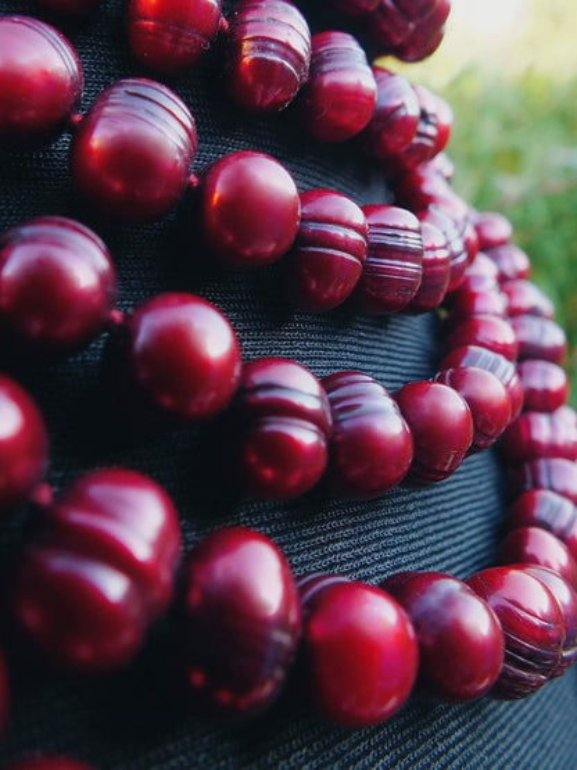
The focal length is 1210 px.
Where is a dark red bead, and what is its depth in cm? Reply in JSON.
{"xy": [97, 570], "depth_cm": 6.1}
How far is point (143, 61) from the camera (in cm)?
8.0
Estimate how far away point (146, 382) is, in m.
0.068
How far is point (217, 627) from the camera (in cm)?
6.5
